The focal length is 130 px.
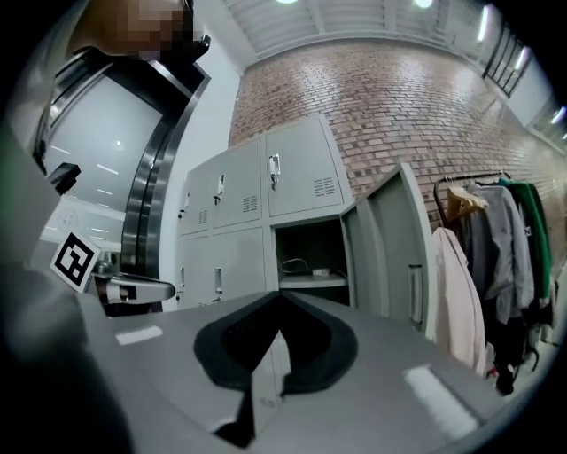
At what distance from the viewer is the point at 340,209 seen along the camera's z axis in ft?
1.206
